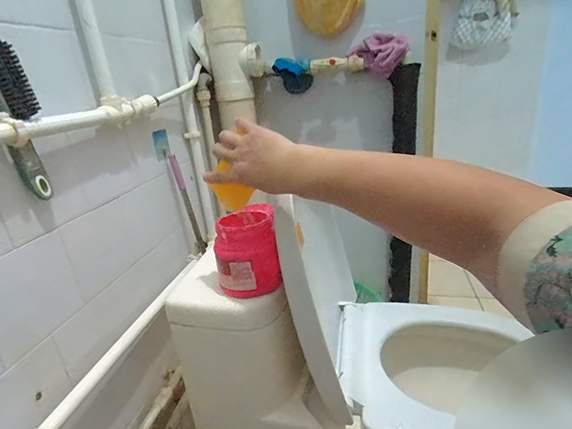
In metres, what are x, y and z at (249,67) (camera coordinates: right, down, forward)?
(-0.105, -0.416, 0.987)

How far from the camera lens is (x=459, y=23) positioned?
2059mm

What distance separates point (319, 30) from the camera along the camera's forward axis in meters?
1.037

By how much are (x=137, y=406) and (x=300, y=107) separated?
932 mm

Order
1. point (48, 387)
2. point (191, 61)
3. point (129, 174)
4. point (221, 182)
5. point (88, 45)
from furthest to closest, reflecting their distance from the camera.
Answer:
1. point (191, 61)
2. point (129, 174)
3. point (88, 45)
4. point (48, 387)
5. point (221, 182)

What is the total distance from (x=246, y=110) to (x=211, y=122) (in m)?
0.118

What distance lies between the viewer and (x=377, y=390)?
0.600 m

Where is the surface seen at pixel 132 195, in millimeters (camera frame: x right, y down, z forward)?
(-334, -42, 751)

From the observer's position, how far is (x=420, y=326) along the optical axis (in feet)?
2.561

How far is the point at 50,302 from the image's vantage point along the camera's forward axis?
551 mm

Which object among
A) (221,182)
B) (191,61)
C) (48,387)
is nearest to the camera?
(221,182)

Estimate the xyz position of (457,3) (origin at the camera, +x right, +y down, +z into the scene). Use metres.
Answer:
(0.962, -1.185, 1.985)

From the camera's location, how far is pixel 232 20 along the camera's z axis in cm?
97.8

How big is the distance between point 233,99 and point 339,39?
353 millimetres

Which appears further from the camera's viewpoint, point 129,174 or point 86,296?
point 129,174

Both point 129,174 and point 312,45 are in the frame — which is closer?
point 129,174

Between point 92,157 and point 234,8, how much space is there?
62.0 centimetres

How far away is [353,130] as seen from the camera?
44.02 inches

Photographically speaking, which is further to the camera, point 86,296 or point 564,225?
point 86,296

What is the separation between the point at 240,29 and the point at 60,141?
0.643 m

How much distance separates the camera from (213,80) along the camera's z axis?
1026 millimetres

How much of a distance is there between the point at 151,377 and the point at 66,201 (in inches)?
18.81

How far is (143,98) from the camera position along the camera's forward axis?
2.330 feet
